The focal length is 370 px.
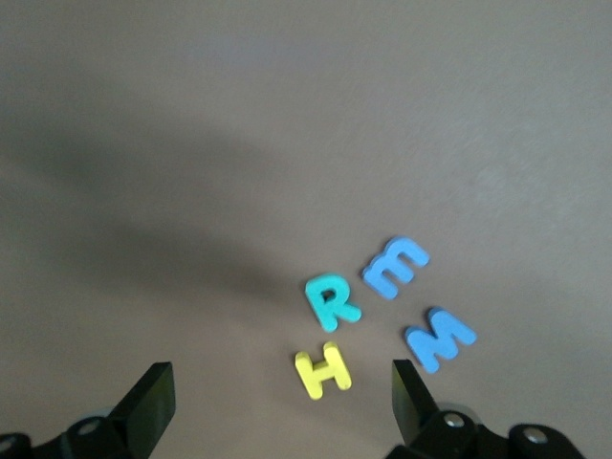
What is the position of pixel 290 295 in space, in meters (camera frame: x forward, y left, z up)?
(0.240, 0.012, -0.042)

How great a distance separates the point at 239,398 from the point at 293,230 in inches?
4.96

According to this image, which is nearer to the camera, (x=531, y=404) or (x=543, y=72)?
(x=543, y=72)

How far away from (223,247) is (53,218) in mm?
113

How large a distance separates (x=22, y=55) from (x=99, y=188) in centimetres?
8.8

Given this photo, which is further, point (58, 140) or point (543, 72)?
point (58, 140)

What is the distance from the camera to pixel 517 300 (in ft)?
0.765

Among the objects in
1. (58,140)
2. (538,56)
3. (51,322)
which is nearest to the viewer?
(538,56)

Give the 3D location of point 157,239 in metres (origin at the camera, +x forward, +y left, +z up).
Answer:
(0.237, 0.097, -0.006)

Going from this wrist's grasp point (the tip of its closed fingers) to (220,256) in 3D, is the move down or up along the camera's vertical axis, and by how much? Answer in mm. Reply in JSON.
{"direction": "up", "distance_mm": 43}

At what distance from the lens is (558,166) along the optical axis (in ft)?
0.708

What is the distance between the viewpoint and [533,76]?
0.207 m

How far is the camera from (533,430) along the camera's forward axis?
0.096m

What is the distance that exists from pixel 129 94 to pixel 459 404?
0.957ft

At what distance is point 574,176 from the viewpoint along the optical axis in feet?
0.711

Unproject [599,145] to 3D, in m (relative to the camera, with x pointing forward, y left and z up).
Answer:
(0.213, -0.169, 0.049)

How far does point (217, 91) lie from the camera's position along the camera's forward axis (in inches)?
8.54

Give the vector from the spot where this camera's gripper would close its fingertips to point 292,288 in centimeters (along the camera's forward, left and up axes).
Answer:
(7.5, -0.1, 2.3)

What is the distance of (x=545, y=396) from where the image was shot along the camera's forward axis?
0.245 metres

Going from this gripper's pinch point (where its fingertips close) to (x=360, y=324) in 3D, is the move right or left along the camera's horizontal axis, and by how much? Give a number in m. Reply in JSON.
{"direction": "right", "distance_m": 0.045}

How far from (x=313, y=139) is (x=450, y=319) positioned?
14.2 cm

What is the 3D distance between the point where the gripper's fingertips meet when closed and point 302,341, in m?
0.084

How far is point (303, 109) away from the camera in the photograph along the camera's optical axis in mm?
217

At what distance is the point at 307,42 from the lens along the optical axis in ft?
0.687

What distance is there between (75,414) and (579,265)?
359 mm

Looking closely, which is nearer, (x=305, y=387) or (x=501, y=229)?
(x=501, y=229)

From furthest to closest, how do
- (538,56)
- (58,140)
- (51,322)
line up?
(51,322), (58,140), (538,56)
